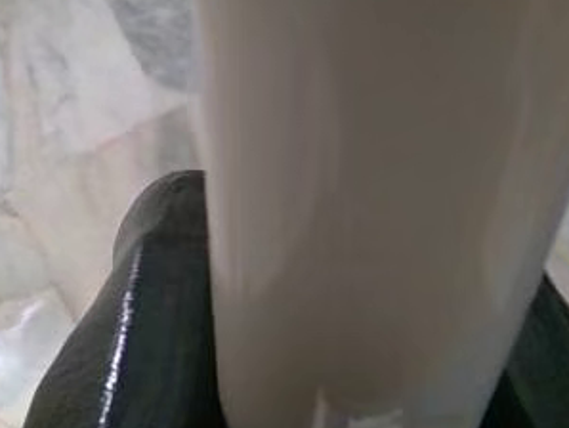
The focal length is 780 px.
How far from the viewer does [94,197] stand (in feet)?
2.97

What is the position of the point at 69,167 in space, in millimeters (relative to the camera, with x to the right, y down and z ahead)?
(-256, -56, 919)

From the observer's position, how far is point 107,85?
0.99 m

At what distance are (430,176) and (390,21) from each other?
0.01 meters

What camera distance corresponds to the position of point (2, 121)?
93.4cm

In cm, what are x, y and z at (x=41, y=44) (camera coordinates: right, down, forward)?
(-32.2, -22.4, 100.7)

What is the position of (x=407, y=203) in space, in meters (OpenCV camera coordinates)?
(0.009, -0.001, 0.055)

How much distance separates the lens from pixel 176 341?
6.3 cm

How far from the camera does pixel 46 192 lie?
896 mm

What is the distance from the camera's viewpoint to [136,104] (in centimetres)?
98.5

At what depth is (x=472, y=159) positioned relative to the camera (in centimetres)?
5.3

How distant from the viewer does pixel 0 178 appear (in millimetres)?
894

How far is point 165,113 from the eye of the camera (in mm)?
985
